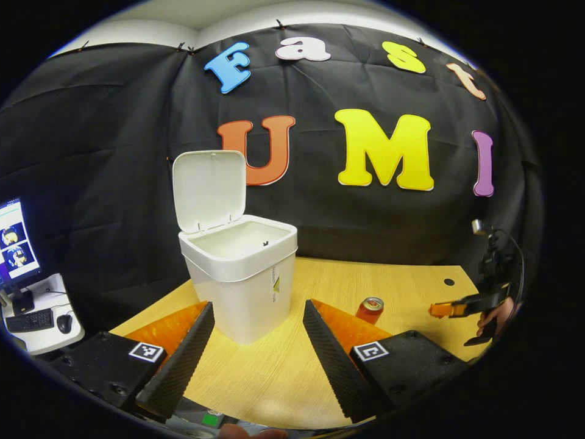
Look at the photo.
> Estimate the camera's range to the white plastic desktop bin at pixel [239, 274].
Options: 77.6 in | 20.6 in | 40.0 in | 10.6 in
10.6 in
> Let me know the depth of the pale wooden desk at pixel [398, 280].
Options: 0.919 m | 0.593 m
0.593 m
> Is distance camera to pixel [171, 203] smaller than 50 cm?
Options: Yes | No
No
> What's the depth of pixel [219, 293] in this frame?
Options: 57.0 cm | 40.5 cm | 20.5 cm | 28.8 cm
28.8 cm
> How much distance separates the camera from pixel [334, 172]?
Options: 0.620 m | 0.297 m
0.620 m
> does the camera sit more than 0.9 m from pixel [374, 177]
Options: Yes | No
No
